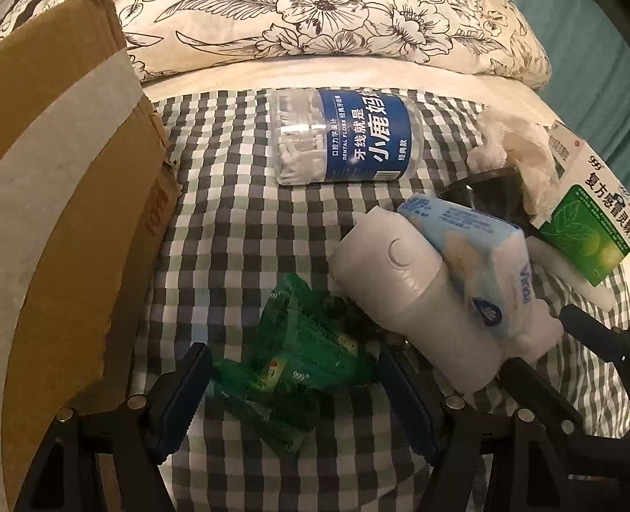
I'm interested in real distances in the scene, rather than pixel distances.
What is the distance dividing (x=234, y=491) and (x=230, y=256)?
129mm

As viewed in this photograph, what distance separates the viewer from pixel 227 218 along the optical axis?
0.161 m

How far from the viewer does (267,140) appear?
7.63 inches

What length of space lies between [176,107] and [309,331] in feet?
0.809

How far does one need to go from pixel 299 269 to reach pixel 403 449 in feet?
0.370

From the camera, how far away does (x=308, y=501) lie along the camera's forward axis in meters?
0.090

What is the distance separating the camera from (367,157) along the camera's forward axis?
0.482ft

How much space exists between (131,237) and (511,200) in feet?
0.688

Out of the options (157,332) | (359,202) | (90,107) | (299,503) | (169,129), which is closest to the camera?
(90,107)

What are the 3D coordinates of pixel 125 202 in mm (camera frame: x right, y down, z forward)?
(-82, -25, 97)

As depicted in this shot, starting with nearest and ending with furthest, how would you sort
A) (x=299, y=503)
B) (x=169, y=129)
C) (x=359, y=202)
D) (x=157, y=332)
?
(x=299, y=503) < (x=157, y=332) < (x=359, y=202) < (x=169, y=129)

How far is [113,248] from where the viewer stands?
91 mm

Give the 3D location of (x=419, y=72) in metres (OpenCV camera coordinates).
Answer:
(0.138, -0.238, 0.277)

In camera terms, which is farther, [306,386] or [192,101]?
[192,101]

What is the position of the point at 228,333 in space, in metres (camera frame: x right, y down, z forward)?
(-0.045, 0.040, 0.133)

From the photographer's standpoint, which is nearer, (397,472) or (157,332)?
(397,472)

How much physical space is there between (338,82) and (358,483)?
1.062ft

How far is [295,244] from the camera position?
0.517 ft

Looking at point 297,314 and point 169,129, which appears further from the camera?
point 169,129

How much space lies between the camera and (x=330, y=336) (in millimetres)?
111

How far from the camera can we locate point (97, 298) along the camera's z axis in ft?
0.262

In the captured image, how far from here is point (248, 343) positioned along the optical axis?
0.430 ft

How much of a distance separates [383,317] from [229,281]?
8.4 cm
